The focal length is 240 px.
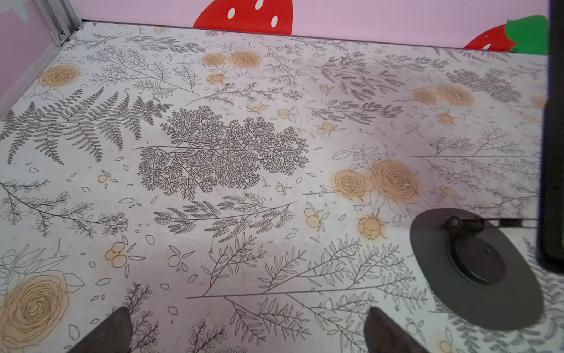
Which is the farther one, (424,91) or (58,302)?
(424,91)

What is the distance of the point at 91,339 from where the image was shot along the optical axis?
0.069 meters

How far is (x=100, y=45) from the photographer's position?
0.281 meters

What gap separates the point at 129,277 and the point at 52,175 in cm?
11.2

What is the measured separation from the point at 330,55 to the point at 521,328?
0.297 meters

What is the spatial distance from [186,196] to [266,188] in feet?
0.212

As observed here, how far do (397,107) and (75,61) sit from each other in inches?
14.74

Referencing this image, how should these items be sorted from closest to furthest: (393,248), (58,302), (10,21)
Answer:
(58,302), (393,248), (10,21)

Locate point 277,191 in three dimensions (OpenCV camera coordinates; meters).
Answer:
(-0.005, 0.012, 0.194)

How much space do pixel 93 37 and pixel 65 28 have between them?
4.4 cm

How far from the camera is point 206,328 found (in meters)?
0.134

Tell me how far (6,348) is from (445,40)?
562 mm

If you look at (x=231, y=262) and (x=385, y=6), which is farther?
(x=385, y=6)

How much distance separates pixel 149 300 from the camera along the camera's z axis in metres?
0.136

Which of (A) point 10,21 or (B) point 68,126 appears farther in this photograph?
(A) point 10,21

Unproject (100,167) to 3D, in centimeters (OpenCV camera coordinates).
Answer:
(-15.2, -0.7, 18.1)

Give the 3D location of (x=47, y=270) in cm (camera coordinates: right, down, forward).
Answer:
(-15.2, 5.7, 13.4)

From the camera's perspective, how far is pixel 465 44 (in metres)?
0.408

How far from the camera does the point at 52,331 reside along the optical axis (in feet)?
0.387

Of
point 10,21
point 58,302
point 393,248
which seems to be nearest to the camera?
point 58,302

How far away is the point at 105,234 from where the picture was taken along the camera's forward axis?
15.2 centimetres

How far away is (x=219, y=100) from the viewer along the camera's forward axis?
9.68 inches

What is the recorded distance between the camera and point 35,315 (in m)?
0.120
